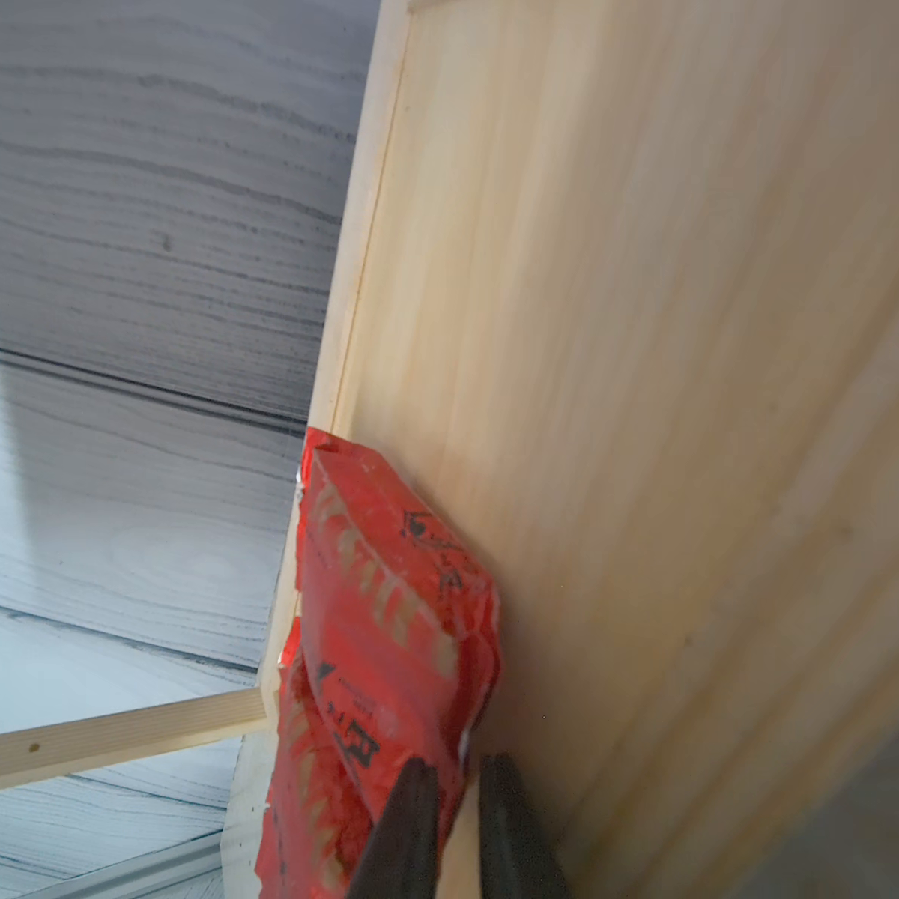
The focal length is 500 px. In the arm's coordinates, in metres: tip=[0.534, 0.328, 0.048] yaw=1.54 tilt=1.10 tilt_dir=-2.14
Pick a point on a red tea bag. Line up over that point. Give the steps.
Red tea bag: at (396, 608)
Spot straight below the gripper: (495, 755)
Error right in the image ≈ -0.004 m
Error up in the image ≈ 0.028 m
Image right, in the arm's axes = (cos(yaw), sin(yaw)) = (cos(1.54), sin(1.54)) = (0.031, 1.000)
Image up, in the arm's axes = (-sin(yaw), cos(yaw)) = (-1.000, 0.031)
Move = error right · image right + error up · image up = -0.004 · (0.031, 1.000) + 0.028 · (-1.000, 0.031) = (-0.028, -0.003) m
New position = tip + move = (0.534, 0.328) + (-0.028, -0.003) = (0.506, 0.325) m
Distance to move = √((-0.028)² + (-0.003)²) = 0.028 m
Lined up before the move (within 0.02 m)? 0.028 ≥ 0.02, so no
